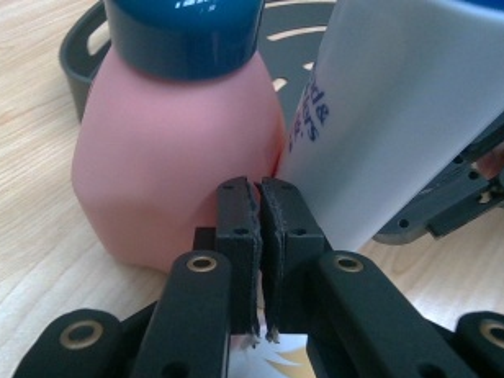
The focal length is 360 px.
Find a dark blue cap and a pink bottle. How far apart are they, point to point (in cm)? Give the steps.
Dark blue cap: pixel (185, 40), depth: about 7.7 cm
Pink bottle: pixel (184, 123), depth: about 9.1 cm
Gap in the image plane: about 1.6 cm
Depth gap = 9.1 - 7.7 = 1.4 cm
Straight-line distance = sqrt(gap in the image plane^2 + depth gap^2) = sqrt(1.6^2 + 1.4^2) = 2.1 cm
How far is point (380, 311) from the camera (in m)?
0.057
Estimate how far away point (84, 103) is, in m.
0.196
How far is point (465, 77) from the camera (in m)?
0.067
